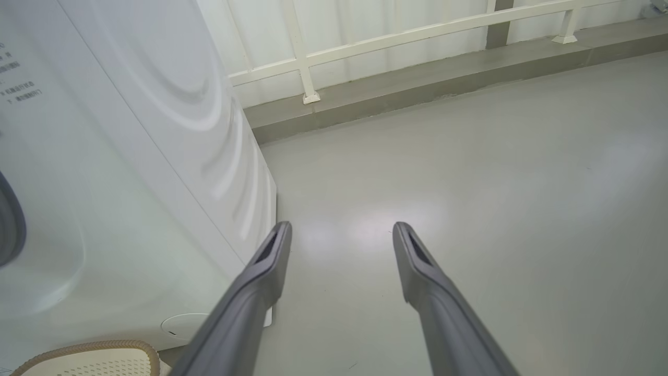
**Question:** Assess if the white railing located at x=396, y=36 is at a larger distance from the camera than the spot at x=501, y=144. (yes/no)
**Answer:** yes

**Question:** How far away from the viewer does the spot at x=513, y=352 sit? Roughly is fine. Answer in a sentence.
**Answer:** The depth of the spot at x=513, y=352 is 14 in.

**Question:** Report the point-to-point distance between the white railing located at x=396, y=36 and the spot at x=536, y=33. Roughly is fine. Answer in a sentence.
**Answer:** Measured point to point, the white railing located at x=396, y=36 and the spot at x=536, y=33 are 27 in apart.

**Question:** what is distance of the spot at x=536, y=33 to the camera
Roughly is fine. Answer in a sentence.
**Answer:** In this image, the depth of the spot at x=536, y=33 is roughly 43 in.

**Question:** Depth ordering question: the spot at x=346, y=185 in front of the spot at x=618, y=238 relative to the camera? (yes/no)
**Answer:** no

